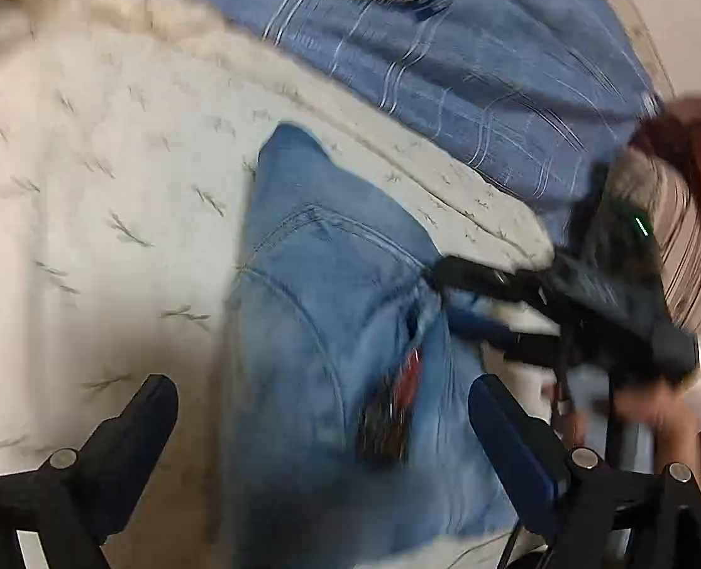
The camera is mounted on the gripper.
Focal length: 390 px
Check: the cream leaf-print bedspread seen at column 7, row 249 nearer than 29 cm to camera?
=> Yes
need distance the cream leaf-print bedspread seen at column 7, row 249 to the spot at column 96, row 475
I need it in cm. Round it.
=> Just about 13 cm.
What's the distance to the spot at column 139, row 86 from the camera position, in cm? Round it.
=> About 22 cm from the camera.
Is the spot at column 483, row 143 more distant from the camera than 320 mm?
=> Yes
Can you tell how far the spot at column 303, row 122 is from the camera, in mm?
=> Maybe 315 mm.
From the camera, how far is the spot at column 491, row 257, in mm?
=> I'd say 407 mm.
